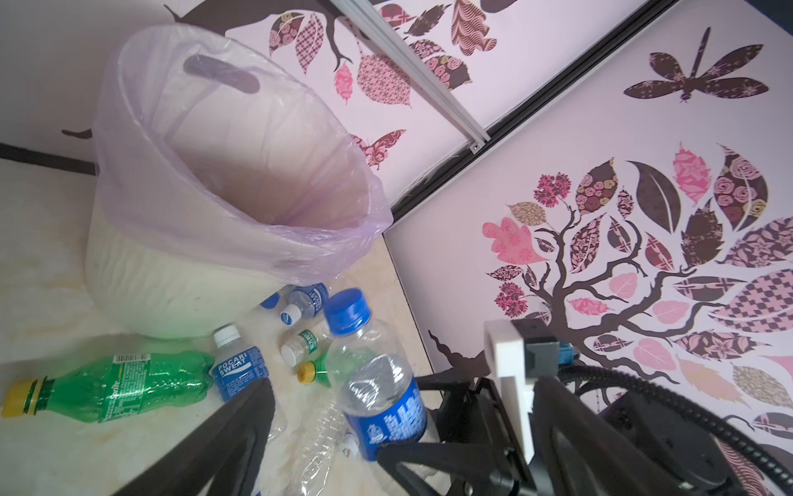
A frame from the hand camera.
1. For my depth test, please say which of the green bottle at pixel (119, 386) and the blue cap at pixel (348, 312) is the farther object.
green bottle
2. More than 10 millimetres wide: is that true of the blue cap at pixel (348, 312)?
Yes
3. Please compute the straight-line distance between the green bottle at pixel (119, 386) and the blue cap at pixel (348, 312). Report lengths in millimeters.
298
